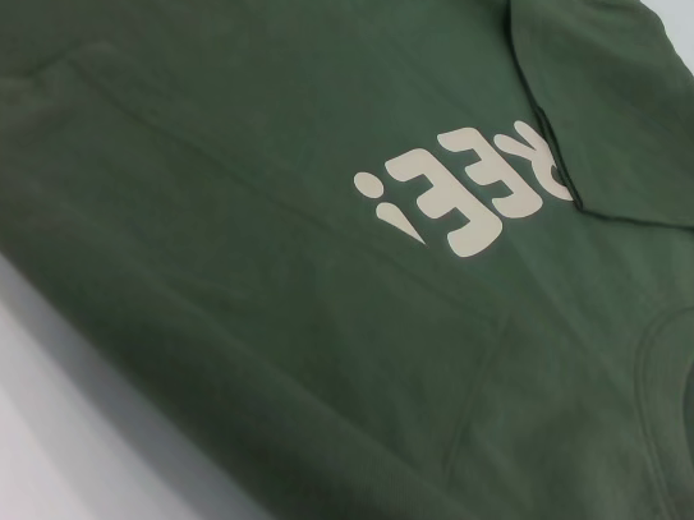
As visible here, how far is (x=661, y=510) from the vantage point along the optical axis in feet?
0.92

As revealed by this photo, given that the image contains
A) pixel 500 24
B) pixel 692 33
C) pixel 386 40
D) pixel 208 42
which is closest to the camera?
pixel 208 42

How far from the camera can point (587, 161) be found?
400mm

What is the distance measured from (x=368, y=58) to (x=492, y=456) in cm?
19.8

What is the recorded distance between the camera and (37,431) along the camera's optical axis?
20.3 centimetres

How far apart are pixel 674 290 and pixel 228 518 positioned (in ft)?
0.82

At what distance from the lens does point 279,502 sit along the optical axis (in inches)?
8.52

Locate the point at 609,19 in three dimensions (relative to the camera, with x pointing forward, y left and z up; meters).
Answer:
(0.488, -0.162, 0.149)

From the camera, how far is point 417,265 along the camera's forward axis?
0.978 ft

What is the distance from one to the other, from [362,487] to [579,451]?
9.1 centimetres

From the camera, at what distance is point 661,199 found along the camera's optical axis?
1.349 ft

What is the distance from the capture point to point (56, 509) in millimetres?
194

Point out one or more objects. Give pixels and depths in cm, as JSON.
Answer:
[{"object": "shirt", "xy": [196, 199], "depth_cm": 26.7}]

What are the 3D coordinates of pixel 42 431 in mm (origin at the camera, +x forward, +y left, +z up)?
(203, 79, -44)

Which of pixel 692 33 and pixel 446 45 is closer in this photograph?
pixel 446 45

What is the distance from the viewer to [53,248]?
0.23 m

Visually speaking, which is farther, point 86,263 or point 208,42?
point 208,42

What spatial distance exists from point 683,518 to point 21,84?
275mm
